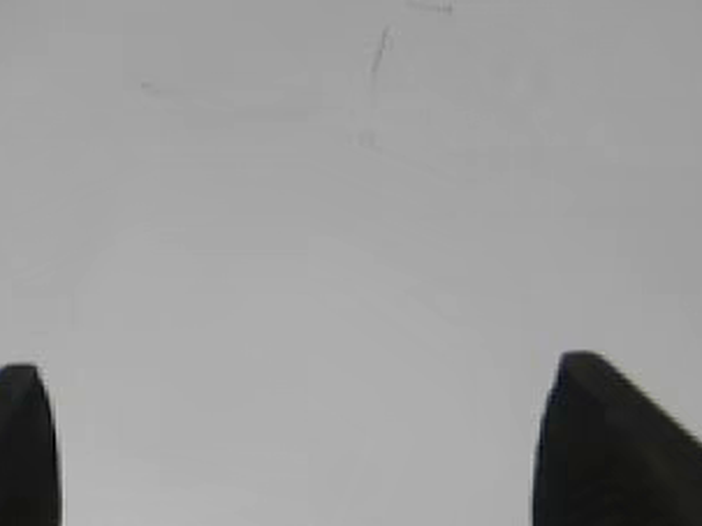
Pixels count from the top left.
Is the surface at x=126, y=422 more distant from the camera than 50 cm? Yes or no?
No.
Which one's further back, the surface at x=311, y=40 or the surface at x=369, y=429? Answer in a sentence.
Depth comparison of the surface at x=311, y=40 and the surface at x=369, y=429: the farther is the surface at x=311, y=40.
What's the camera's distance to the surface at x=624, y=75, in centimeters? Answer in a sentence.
From the viewpoint of this photo, the surface at x=624, y=75 is 46.0 cm away.
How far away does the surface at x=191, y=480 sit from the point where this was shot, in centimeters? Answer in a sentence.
Along the camera's viewing axis, the surface at x=191, y=480 is 35.6 cm out.
